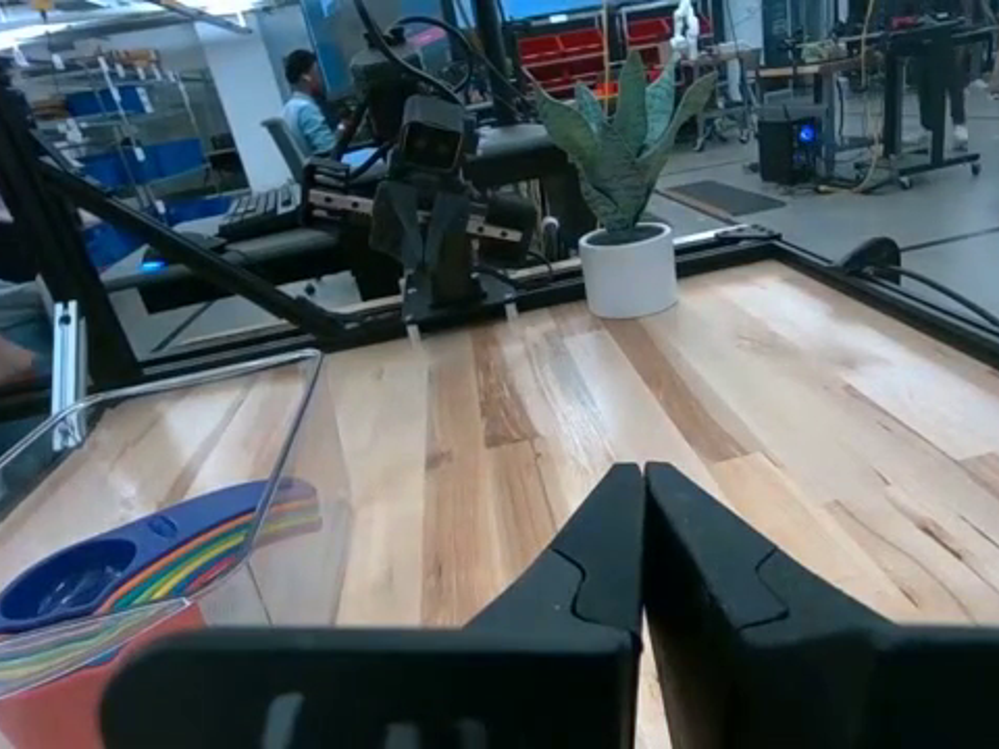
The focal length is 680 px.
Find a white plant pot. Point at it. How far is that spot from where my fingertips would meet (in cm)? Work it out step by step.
Where the fingertips would meet: at (641, 495), depth ≈ 10.9 cm
White plant pot: at (631, 279), depth ≈ 67.8 cm
Ahead = object depth - fingertip depth = 67.8 - 10.9 = 56.9 cm
Right of the fingertips ≈ 4.5 cm
Down from the fingertips ≈ -11.9 cm
Straight-line distance = sqrt(ahead^2 + right^2 + down^2) = sqrt(56.9^2 + 4.5^2 + (-11.9)^2) = 58.3 cm
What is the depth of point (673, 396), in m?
0.522
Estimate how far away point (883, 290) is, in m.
0.617
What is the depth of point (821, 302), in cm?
65.3
